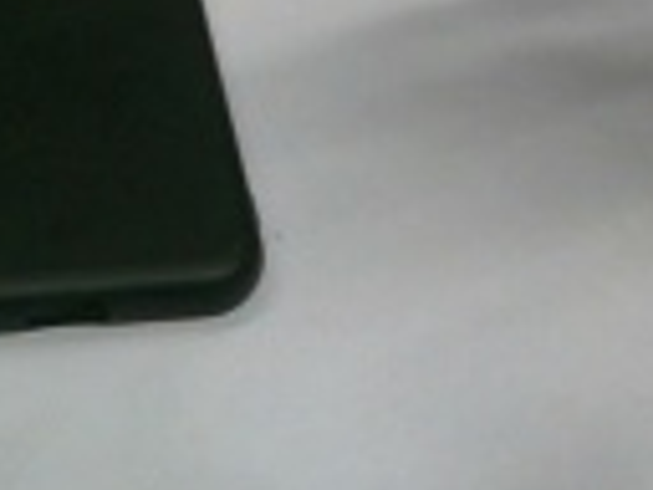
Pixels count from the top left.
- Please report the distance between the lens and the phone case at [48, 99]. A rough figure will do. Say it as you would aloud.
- Twenty-four centimetres.
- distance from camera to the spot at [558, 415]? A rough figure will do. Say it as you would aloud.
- Twenty centimetres.
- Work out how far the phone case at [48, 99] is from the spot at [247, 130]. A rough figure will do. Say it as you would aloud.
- Five centimetres.
